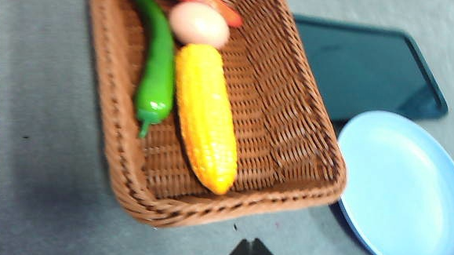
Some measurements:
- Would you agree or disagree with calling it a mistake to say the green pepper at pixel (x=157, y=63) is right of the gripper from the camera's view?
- agree
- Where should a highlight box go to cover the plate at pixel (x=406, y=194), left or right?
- right
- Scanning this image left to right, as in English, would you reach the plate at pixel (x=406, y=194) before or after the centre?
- after
